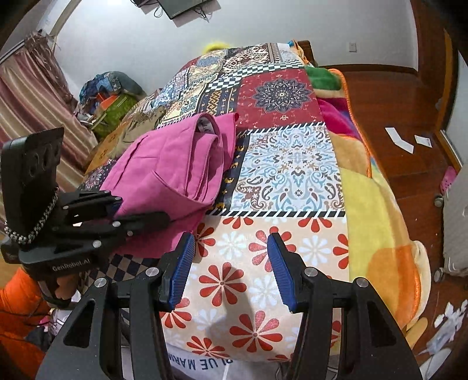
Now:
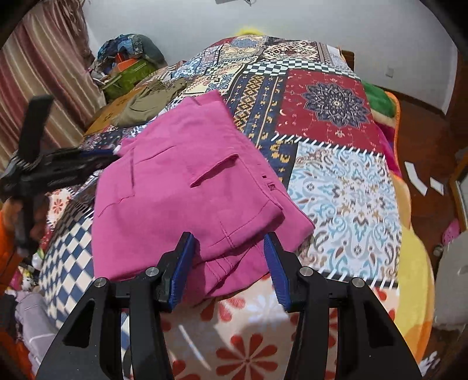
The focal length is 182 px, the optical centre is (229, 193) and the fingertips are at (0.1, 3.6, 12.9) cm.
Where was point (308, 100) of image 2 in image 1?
[257, 99]
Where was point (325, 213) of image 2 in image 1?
[268, 174]
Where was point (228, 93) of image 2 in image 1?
[196, 112]
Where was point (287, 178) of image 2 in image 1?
[241, 161]
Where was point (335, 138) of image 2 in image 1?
[280, 121]
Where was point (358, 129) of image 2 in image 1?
[300, 108]
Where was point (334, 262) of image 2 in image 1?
[279, 204]
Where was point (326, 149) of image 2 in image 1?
[272, 132]
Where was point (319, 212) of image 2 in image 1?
[264, 174]
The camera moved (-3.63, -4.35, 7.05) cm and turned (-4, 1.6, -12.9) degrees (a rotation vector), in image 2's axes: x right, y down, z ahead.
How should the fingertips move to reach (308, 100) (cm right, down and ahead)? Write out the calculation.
Match in image 1: (257, 99)
Lens distortion: too large to triangulate
Estimated depth ≈ 24.4 cm
Right of the camera ≈ 12.9 cm
Down from the camera ≈ -15.1 cm
Offset = (right, down, depth) - fingertips = (12.9, -15.1, 24.4) - (0.1, 3.6, 12.9) = (12.8, -18.7, 11.5) cm
Between the fingers? no
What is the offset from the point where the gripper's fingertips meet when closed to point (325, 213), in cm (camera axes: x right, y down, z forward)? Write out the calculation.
Match in image 1: (268, 174)
Lens distortion: too large to triangulate
Estimated depth ≈ 14.0 cm
Right of the camera ≈ 8.3 cm
Down from the camera ≈ 1.7 cm
Offset = (right, down, depth) - fingertips = (8.3, 1.7, 14.0) - (0.1, 3.6, 12.9) = (8.2, -1.9, 1.1) cm
Between the fingers? no
